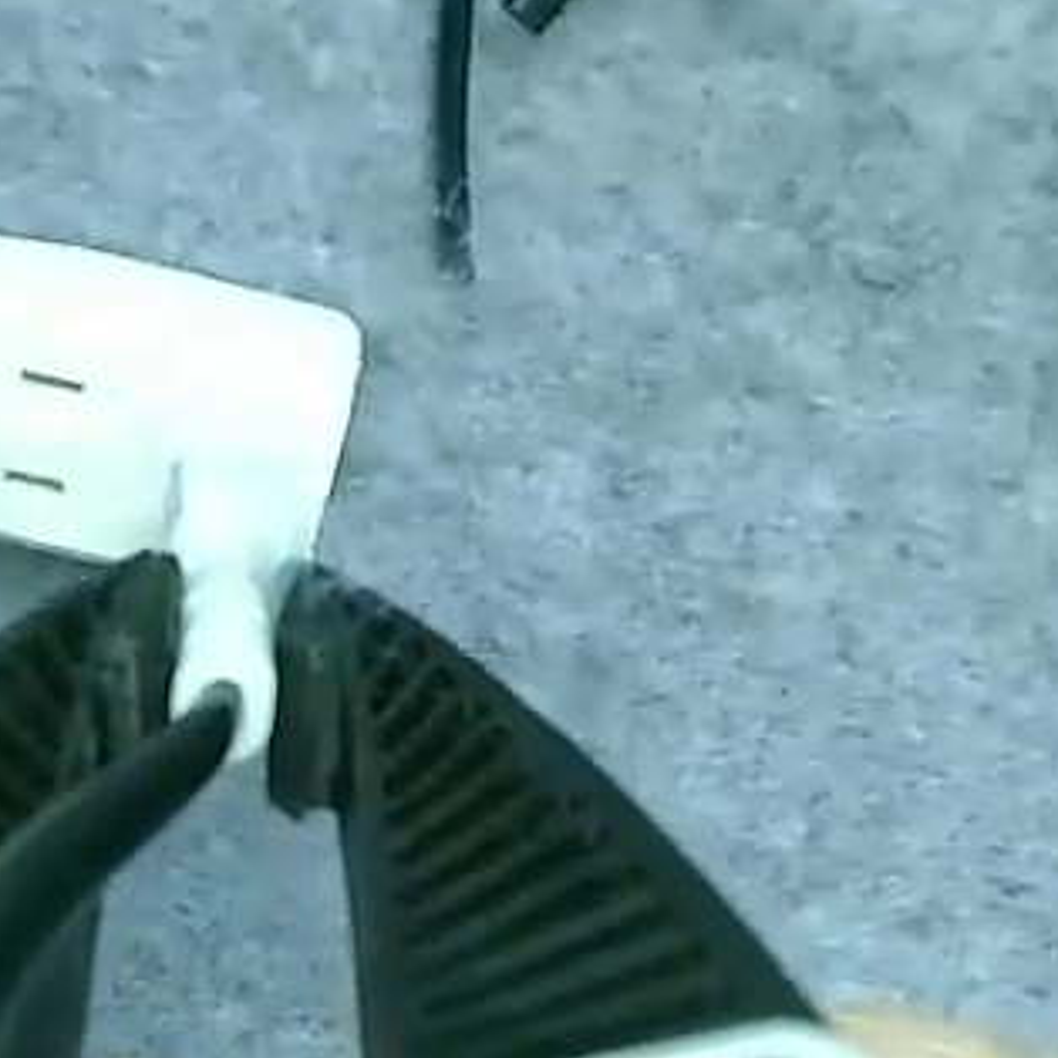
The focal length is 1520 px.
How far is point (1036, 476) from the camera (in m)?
0.18
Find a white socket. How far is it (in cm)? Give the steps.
Position in the image: (102, 395)
Edge pixels: (49, 551), (119, 256)
Size in the image = √((119 − 49)² + (551 − 256)²) = 303 px
Physical size ≈ 3.3 cm
Distance from the camera = focal length × physical size ÷ size in the image = 1520 × 3.3 ÷ 303 = 16.6 cm
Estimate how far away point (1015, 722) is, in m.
0.19
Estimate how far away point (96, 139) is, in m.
0.17
